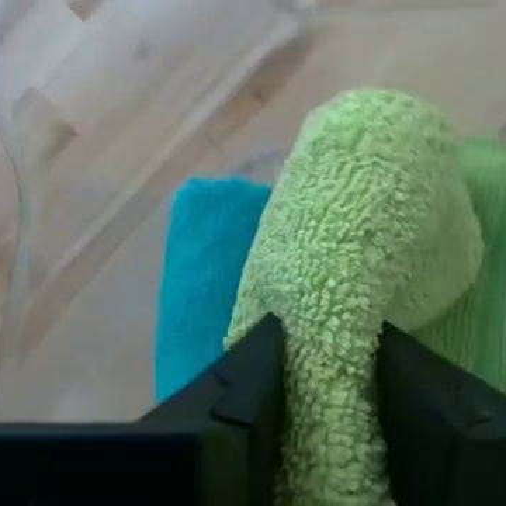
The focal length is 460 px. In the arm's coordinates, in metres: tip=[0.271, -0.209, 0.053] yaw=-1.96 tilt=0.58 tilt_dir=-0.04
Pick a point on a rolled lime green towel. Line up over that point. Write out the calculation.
Rolled lime green towel: pixel (361, 238)
Going straight down, the gripper lands at: (329, 336)
Error right in the picture ≈ 0.010 m
Error up in the picture ≈ 0.018 m
Picture right, in the arm's axes = (cos(yaw), sin(yaw)) = (cos(-1.96), sin(-1.96)) = (-0.379, -0.925)
Picture up, in the arm's axes = (-sin(yaw), cos(yaw)) = (0.925, -0.379)
Move = error right × picture right + error up × picture up = 0.010 × (-0.379, -0.925) + 0.018 × (0.925, -0.379) = (0.013, -0.016) m
Target = tip + move = (0.271, -0.209) + (0.013, -0.016) = (0.284, -0.225) m
Distance to move = √(0.013² + (-0.016)²) = 0.021 m
Already lined up (within 0.02 m)? 0.021 ≥ 0.02, so no
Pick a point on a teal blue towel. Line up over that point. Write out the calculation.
Teal blue towel: pixel (201, 274)
Going straight down, the gripper lands at: (329, 336)
Error right in the picture ≈ -0.038 m
Error up in the picture ≈ 0.018 m
Picture right, in the arm's axes = (cos(yaw), sin(yaw)) = (cos(-1.96), sin(-1.96)) = (-0.379, -0.925)
Picture up, in the arm's axes = (-sin(yaw), cos(yaw)) = (0.925, -0.379)
Move = error right × picture right + error up × picture up = -0.038 × (-0.379, -0.925) + 0.018 × (0.925, -0.379) = (0.031, 0.028) m
Target = tip + move = (0.271, -0.209) + (0.031, 0.028) = (0.302, -0.181) m
Distance to move = √(0.031² + 0.028²) = 0.042 m
Already lined up (within 0.02 m)? 0.042 ≥ 0.02, so no
